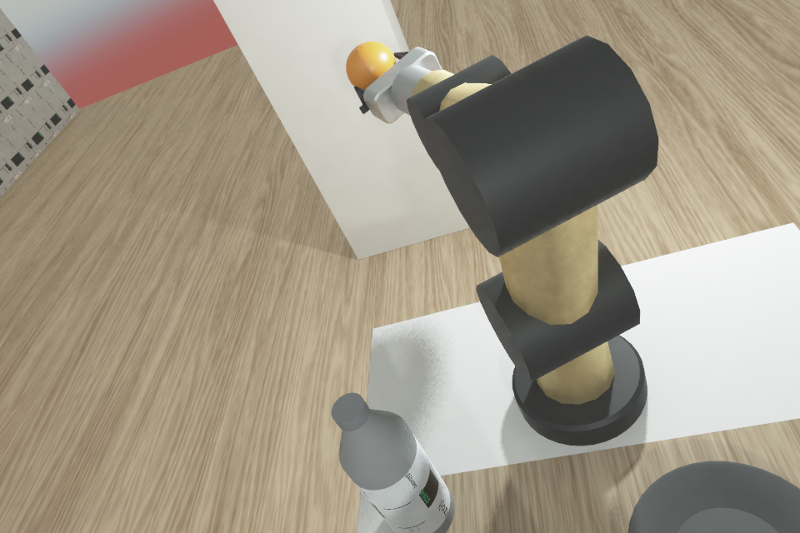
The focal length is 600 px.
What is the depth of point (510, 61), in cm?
275.1
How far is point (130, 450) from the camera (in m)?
1.78
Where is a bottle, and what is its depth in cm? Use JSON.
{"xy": [392, 468], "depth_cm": 51.7}
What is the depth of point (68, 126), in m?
4.86
